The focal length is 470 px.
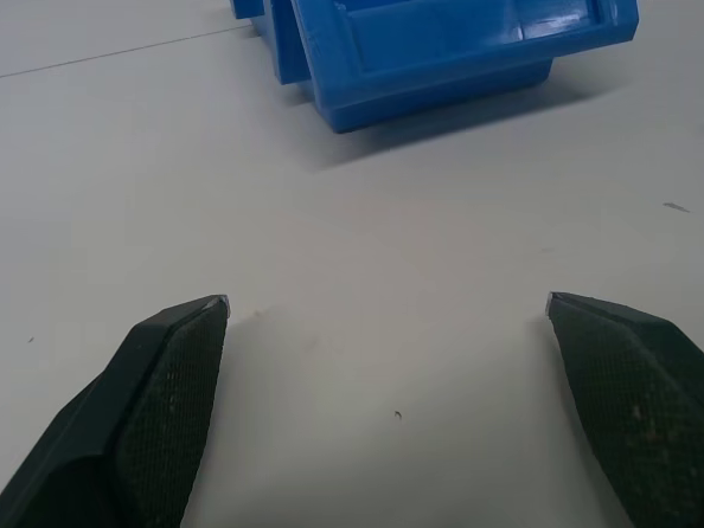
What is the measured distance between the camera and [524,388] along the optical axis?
0.337ft

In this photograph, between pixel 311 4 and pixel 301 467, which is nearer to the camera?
pixel 301 467

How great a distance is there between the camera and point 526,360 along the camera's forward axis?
108 mm

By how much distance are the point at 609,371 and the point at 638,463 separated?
0.015m

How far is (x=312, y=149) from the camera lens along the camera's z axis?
0.174 m

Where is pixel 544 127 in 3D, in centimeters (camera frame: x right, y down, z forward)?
(7.4, -5.3, 17.9)

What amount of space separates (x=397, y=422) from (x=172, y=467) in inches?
1.86

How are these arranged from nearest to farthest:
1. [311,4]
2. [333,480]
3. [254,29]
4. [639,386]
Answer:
[639,386] → [333,480] → [311,4] → [254,29]

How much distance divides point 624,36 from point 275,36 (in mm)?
126

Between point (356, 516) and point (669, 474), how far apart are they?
52 millimetres

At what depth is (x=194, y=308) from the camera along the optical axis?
88 millimetres

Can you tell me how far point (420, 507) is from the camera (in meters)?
0.087

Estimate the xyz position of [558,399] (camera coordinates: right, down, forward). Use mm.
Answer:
(45, 30, 101)

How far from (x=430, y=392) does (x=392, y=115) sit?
0.379 feet

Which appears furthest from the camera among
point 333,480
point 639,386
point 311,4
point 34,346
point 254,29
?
point 254,29

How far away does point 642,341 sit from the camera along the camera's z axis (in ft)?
0.230

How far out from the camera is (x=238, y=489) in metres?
0.090

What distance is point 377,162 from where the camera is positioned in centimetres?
16.7

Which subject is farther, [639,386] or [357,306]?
[357,306]

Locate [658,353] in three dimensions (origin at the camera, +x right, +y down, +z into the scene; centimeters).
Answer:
(4.5, 1.3, 6.8)

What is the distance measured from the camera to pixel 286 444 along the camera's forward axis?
0.315ft

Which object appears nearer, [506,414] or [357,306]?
[506,414]
